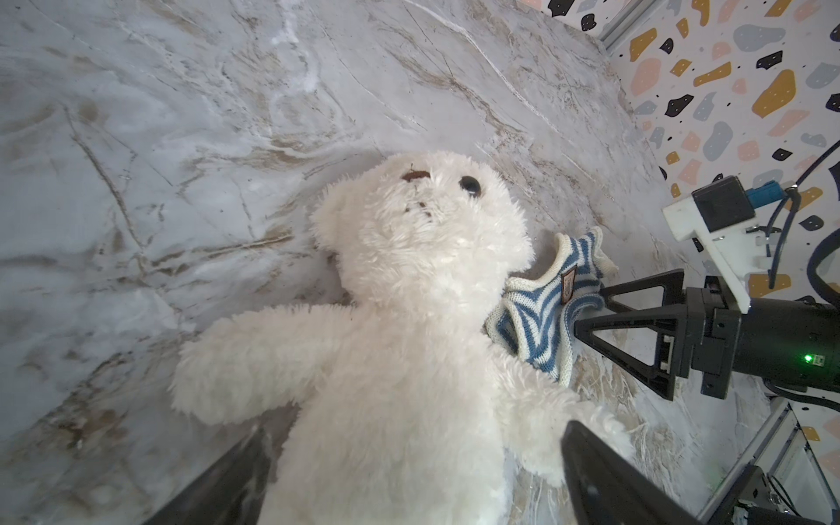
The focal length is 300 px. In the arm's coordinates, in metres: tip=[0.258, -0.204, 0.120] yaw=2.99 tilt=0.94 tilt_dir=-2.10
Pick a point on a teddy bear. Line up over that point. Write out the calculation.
Teddy bear: pixel (415, 398)
Where the gripper would land: (376, 438)
Gap right in the picture ~ 0.015 m
Gap up in the picture ~ 0.013 m
Picture right, in the arm's axes = (cos(yaw), sin(yaw)) = (cos(2.99), sin(2.99)) = (-0.989, 0.151)
Picture up, in the arm's axes = (-sin(yaw), cos(yaw)) = (-0.151, -0.989)
Move = gap right * picture right + gap up * picture up = 0.015 * (-0.989, 0.151) + 0.013 * (-0.151, -0.989) = (-0.017, -0.011) m
Target = tip + move = (0.258, -0.204) + (-0.017, -0.011) = (0.241, -0.215) m
Length of the move = sqrt((-0.017)**2 + (-0.011)**2) = 0.02025 m
Lined up to begin with (within 0.02 m)? 0.02025 >= 0.02, so no
